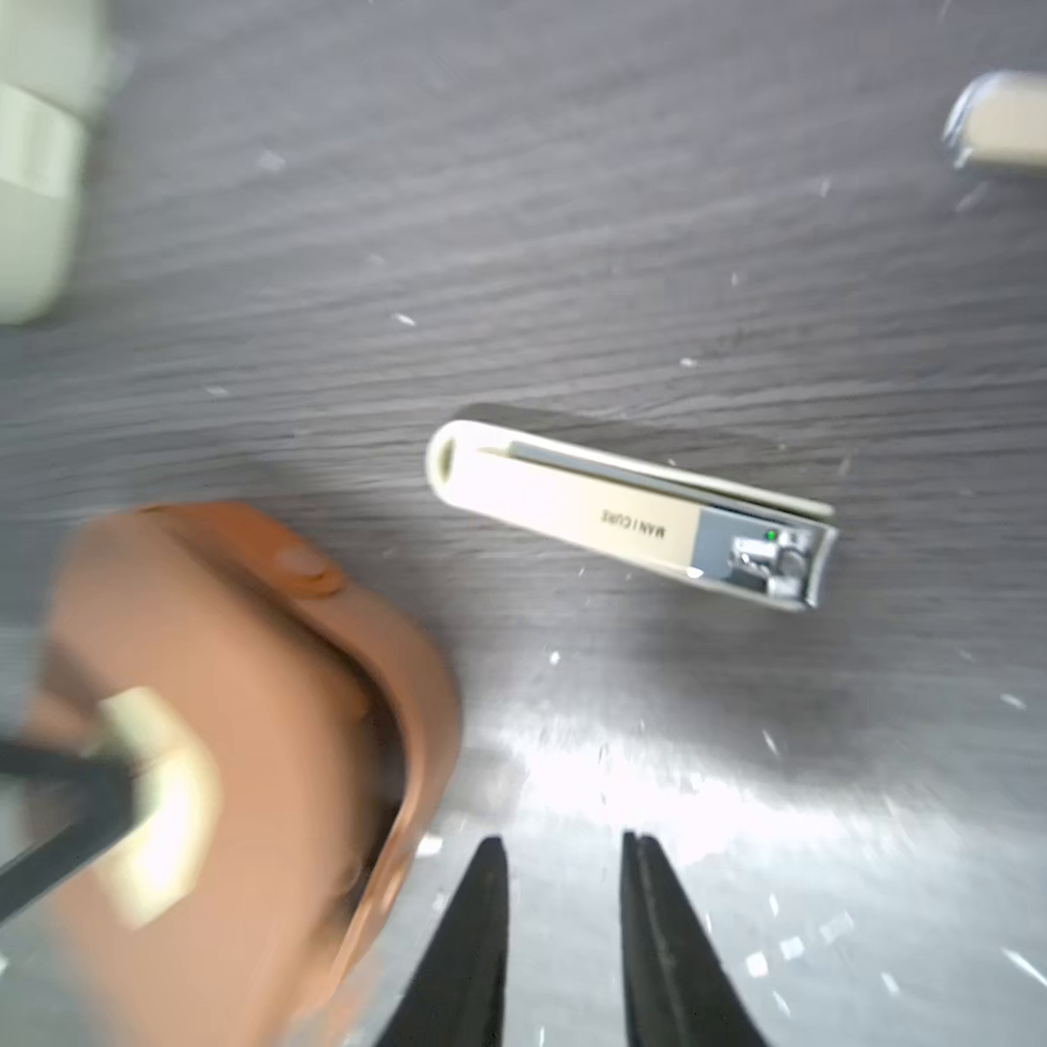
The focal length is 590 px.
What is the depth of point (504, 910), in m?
0.083
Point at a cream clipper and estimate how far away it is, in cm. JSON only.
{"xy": [623, 518], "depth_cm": 11.9}
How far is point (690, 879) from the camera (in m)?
0.136
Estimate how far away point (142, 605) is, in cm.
13.7
